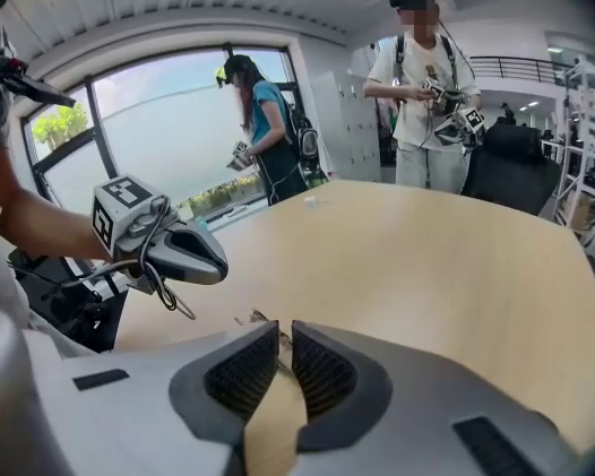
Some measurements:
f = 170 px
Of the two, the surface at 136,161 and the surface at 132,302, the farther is the surface at 136,161.
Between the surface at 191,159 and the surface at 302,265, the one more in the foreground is the surface at 302,265.
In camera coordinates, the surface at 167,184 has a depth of 1.65m.
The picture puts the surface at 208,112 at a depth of 1.64m.
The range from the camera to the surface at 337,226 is 0.45m.
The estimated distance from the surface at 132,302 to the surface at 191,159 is 1.98m.
